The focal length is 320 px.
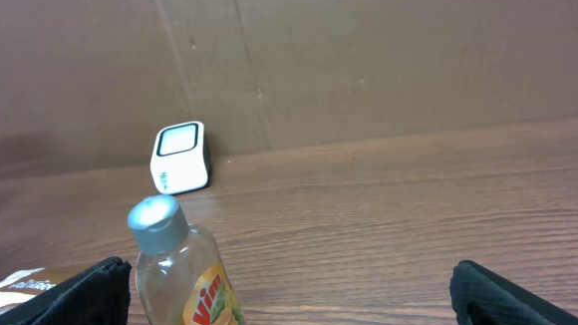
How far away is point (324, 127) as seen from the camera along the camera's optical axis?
2.021 ft

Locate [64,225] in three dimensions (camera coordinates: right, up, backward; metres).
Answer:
(-0.372, -0.105, -0.543)

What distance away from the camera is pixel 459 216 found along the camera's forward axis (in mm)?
375

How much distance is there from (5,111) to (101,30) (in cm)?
34.7

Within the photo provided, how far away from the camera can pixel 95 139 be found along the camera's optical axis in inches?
28.86

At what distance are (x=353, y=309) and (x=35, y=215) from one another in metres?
0.601

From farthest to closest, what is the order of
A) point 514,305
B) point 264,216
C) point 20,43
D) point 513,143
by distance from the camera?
point 20,43 → point 513,143 → point 264,216 → point 514,305

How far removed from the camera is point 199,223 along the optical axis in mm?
469

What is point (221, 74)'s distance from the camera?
1.982 feet

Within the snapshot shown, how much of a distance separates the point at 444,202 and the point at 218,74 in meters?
0.442

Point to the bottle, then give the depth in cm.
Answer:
[185, 279], 20.2 cm

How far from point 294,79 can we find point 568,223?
0.437m

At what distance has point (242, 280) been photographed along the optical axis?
0.352 m

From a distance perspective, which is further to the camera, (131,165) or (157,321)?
(131,165)

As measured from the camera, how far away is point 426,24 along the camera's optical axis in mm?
500

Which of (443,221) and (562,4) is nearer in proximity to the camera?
(443,221)

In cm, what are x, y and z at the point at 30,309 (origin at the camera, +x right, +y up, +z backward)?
(-5.1, -2.9, -6.5)

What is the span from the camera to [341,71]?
56.0 centimetres
